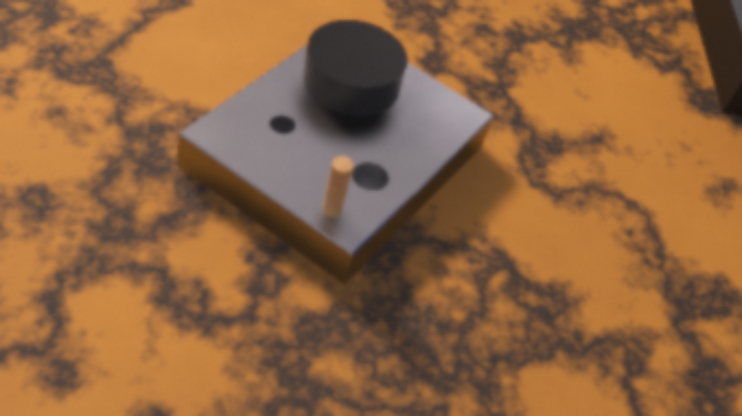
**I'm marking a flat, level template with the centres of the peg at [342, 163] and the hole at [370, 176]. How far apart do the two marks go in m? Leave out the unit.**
0.02

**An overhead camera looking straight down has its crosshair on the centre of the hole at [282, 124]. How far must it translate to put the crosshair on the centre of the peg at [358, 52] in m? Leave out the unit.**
0.03

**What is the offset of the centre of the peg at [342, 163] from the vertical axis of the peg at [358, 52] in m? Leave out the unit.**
0.05

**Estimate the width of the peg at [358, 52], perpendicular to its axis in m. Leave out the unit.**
0.03

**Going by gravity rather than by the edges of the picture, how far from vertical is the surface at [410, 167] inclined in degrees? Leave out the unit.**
90

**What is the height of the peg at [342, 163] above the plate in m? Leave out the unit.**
0.02

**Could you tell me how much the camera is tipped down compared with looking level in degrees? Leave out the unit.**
49

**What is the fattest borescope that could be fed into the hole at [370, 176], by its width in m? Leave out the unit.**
0.01

